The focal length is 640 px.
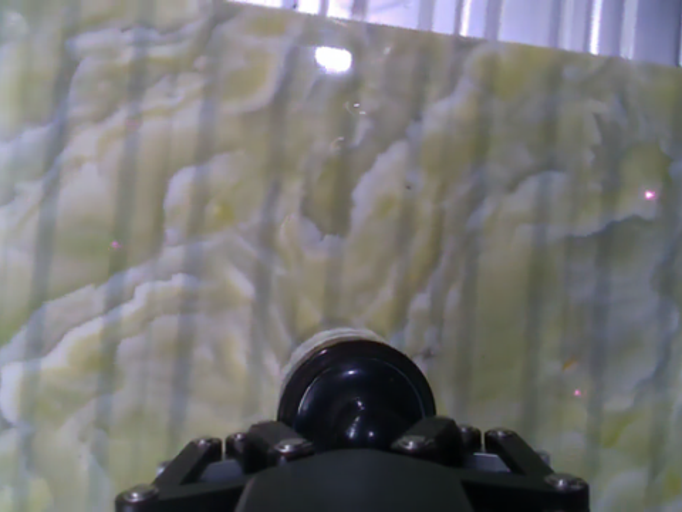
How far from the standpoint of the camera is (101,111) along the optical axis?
364 millimetres

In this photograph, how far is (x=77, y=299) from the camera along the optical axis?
0.36 m

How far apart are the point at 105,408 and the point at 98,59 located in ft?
0.64

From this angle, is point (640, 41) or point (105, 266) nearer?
point (105, 266)

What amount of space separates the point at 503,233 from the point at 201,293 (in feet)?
0.59

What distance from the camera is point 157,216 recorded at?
0.36 metres

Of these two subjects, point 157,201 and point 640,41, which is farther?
point 640,41

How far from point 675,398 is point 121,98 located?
367 millimetres

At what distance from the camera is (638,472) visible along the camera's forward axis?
0.38 m

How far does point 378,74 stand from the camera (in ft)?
1.23

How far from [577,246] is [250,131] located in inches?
8.03

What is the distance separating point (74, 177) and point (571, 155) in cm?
28.7

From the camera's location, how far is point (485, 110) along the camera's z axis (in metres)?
0.38

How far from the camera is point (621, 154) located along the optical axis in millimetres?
382

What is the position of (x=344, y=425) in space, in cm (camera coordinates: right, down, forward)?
(0.1, 5.6, 21.4)

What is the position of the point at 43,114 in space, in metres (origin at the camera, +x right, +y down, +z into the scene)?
(-0.164, -0.078, 0.362)

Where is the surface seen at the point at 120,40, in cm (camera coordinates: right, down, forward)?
(-12.4, -12.1, 36.5)

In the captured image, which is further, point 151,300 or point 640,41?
point 640,41

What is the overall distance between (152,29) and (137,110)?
47mm

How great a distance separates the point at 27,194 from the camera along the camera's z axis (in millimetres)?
360

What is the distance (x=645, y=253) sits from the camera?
38.2 centimetres
